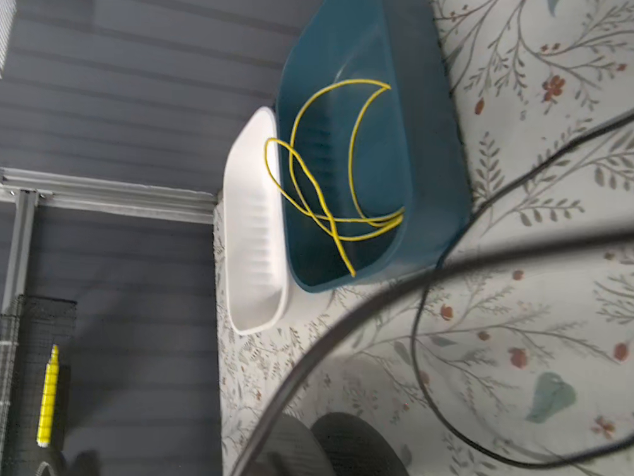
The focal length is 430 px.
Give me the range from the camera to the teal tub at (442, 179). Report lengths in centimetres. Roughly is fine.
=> 32cm
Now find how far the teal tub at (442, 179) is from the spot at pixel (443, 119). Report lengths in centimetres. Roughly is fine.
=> 5cm
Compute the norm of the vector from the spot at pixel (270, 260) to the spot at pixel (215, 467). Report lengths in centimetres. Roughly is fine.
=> 40cm
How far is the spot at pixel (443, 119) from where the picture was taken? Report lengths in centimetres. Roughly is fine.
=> 35cm
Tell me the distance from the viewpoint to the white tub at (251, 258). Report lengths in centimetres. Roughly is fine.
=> 59cm
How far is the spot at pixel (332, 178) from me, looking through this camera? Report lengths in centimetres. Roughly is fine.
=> 47cm
